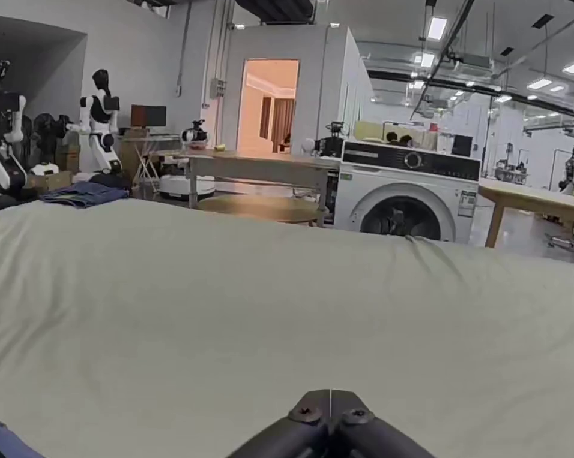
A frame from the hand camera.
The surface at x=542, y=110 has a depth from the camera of 19.8 ft.
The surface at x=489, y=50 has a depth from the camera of 23.6 ft.
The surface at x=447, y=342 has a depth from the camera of 1.4 ft.
